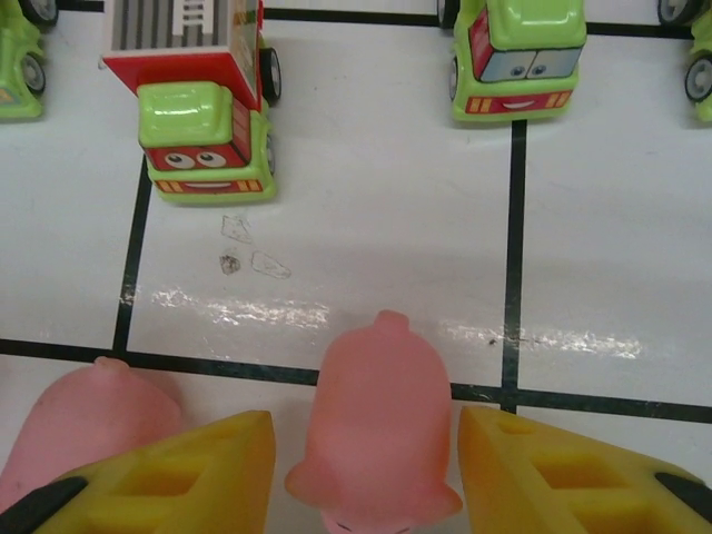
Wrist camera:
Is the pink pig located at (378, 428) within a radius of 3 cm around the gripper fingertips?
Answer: yes
